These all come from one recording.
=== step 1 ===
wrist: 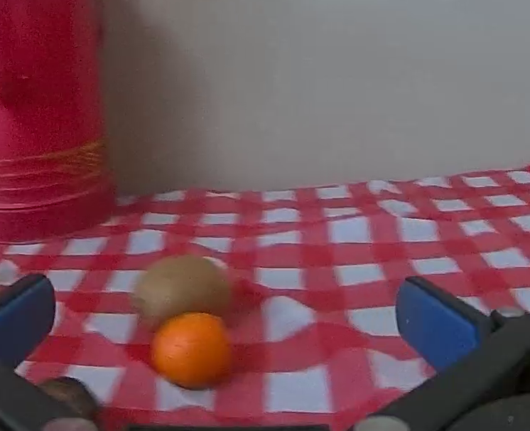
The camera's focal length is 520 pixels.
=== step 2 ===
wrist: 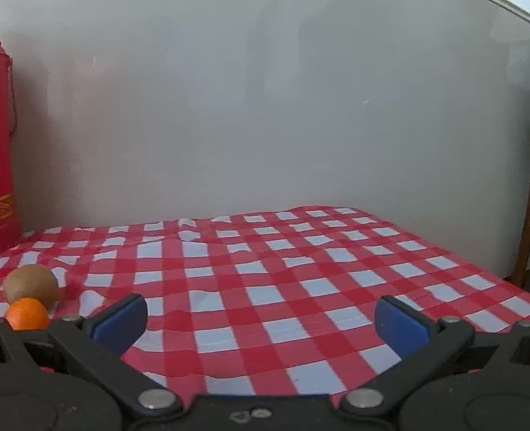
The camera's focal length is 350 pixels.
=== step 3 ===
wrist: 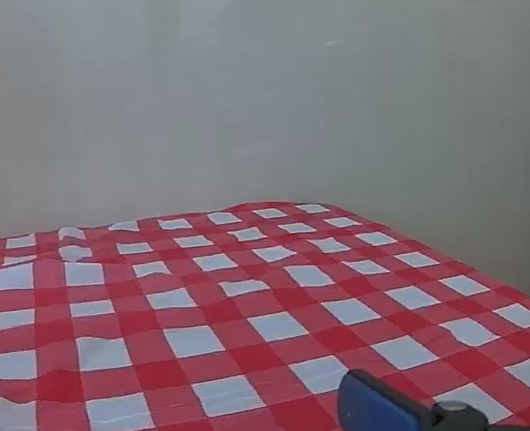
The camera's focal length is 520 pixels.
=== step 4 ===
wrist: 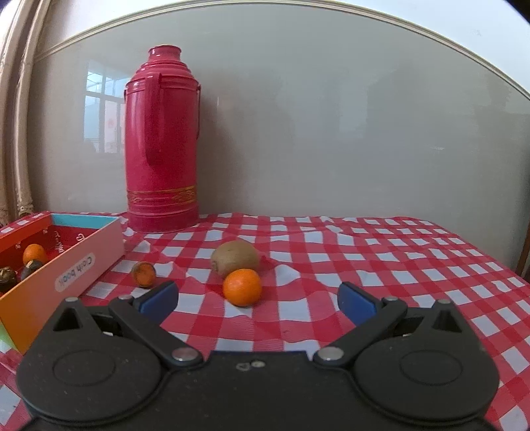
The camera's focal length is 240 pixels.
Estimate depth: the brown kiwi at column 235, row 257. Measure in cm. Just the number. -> 27.0
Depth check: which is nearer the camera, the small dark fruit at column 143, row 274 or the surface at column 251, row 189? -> small dark fruit at column 143, row 274
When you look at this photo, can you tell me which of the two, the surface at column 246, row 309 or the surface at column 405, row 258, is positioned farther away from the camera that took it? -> surface at column 405, row 258
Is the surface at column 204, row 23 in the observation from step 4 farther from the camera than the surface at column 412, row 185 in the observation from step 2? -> no
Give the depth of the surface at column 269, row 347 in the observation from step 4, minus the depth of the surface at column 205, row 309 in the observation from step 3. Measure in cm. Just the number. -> -17.3
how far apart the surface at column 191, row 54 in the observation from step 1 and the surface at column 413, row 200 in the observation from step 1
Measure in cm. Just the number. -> 27.5
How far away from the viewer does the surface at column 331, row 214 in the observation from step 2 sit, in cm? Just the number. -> 59.7
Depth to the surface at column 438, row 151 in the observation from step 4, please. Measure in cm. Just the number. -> 50.7
